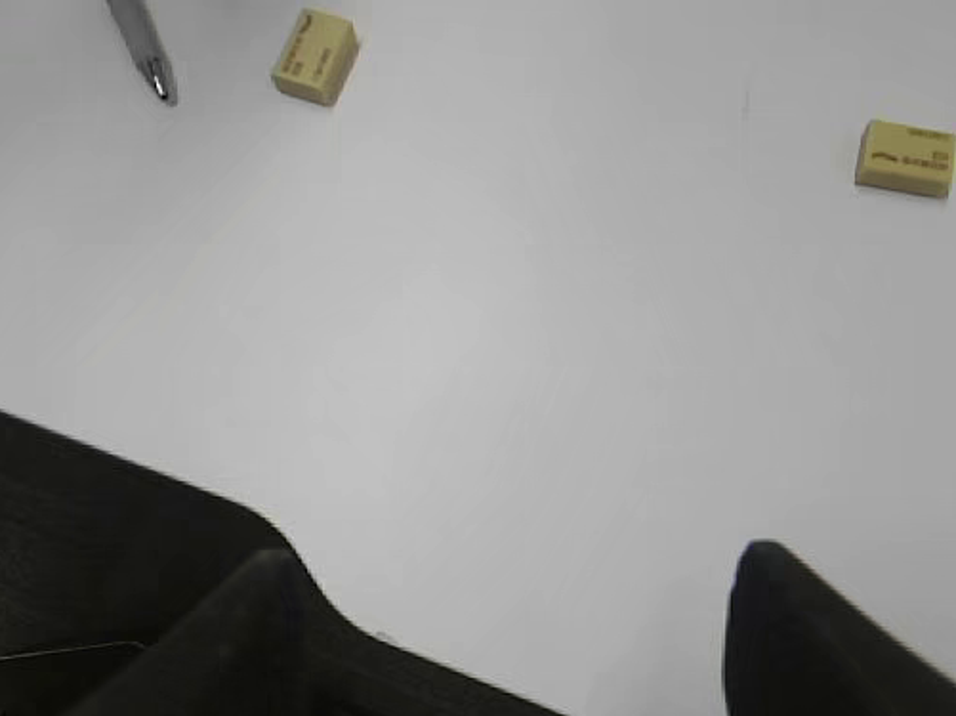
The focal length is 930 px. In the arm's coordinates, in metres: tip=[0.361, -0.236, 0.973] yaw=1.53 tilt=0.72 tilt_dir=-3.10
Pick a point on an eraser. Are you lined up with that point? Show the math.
Eraser: pixel (903, 157)
Spot straight below the gripper: (549, 670)
Gap right in the picture: about 0.130 m
Gap up in the picture: about 0.177 m
Picture right, in the arm's axes = (cos(yaw), sin(yaw)) = (cos(1.53), sin(1.53)) = (0.041, 0.999)
Picture up, in the arm's axes = (-sin(yaw), cos(yaw)) = (-0.999, 0.041)
Move = gap right * picture right + gap up * picture up = 0.130 * (0.041, 0.999) + 0.177 * (-0.999, 0.041) = (-0.171, 0.137) m
Goal = tip + move = (0.361, -0.236) + (-0.171, 0.137) = (0.190, -0.099) m
Length of the move = sqrt((-0.171)^2 + 0.137^2) = 0.219 m
Lined up (within 0.02 m)? 0.219 >= 0.02, so no
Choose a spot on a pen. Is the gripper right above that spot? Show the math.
Pen: pixel (145, 37)
Spot straight below the gripper: (549, 670)
Gap right in the picture: about -0.153 m
Gap up in the picture: about 0.239 m
Picture right, in the arm's axes = (cos(yaw), sin(yaw)) = (cos(1.53), sin(1.53)) = (0.041, 0.999)
Picture up, in the arm's axes = (-sin(yaw), cos(yaw)) = (-0.999, 0.041)
Move = gap right * picture right + gap up * picture up = -0.153 * (0.041, 0.999) + 0.239 * (-0.999, 0.041) = (-0.245, -0.143) m
Goal = tip + move = (0.361, -0.236) + (-0.245, -0.143) = (0.116, -0.379) m
Length of the move = sqrt((-0.245)^2 + (-0.143)^2) = 0.284 m
Lined up (within 0.02 m)? 0.284 >= 0.02, so no
